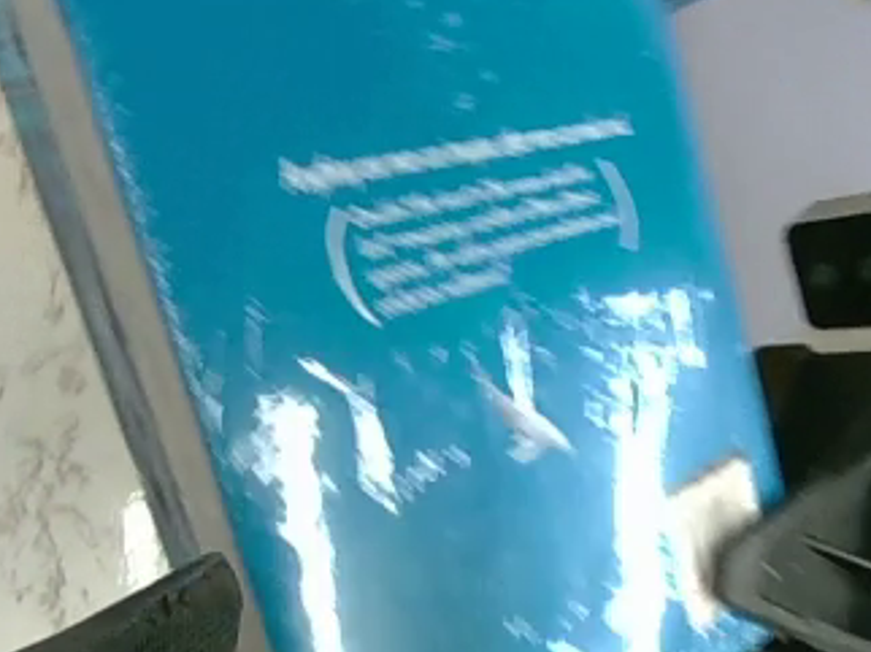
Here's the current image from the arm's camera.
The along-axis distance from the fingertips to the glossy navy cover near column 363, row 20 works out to 11 centimetres.
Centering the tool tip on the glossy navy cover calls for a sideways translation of 4 centimetres left.
